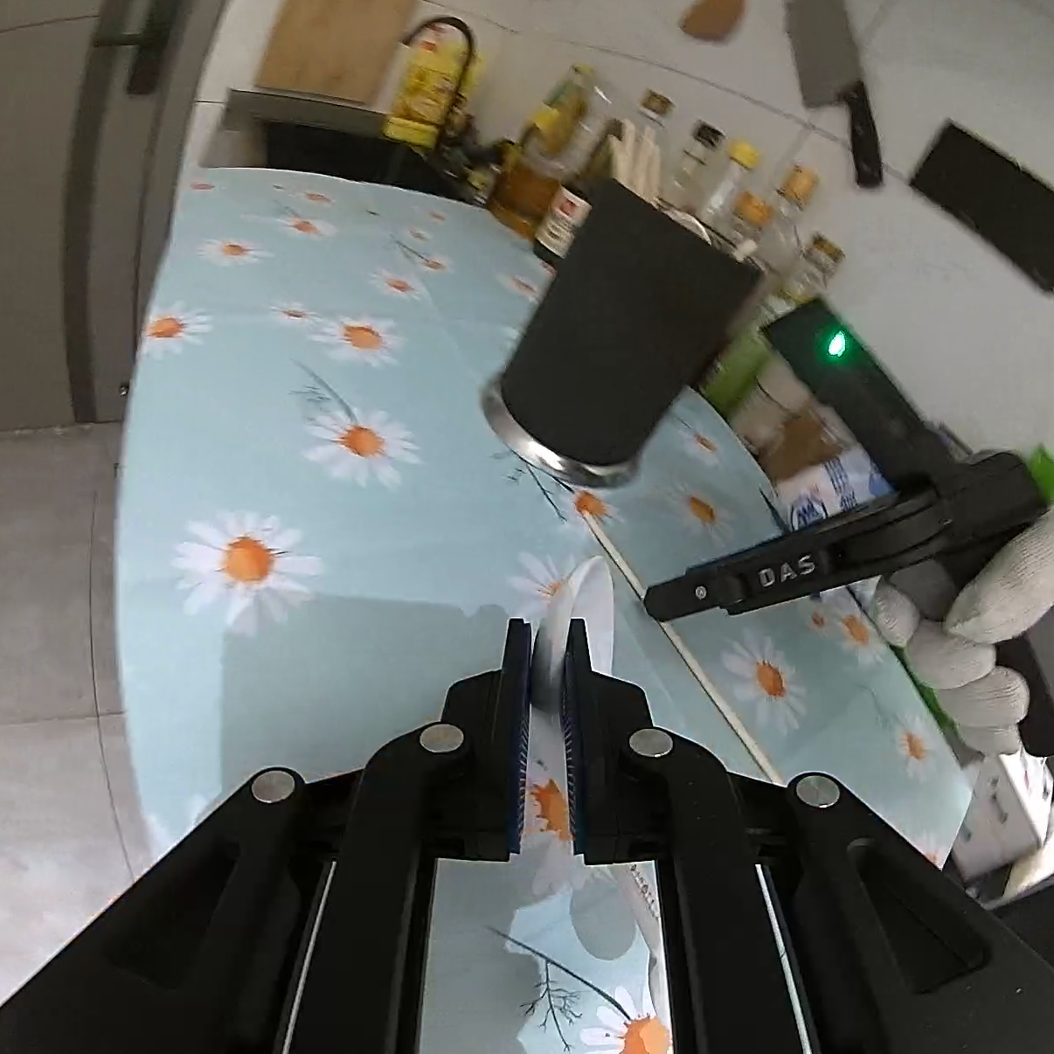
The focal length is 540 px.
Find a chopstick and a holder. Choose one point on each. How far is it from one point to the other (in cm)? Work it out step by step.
Chopstick: pixel (688, 660), depth ~ 26.8 cm
Holder: pixel (625, 354), depth ~ 28.1 cm
Difference in the image plane ~ 16.5 cm
Depth difference = 28.1 - 26.8 = 1.3 cm
Straight-line distance = sqrt(difference in the image plane**2 + depth difference**2) = sqrt(16.5**2 + 1.3**2) = 16.6 cm
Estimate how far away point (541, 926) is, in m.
0.14
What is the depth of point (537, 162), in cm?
61.1
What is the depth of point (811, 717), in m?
0.28
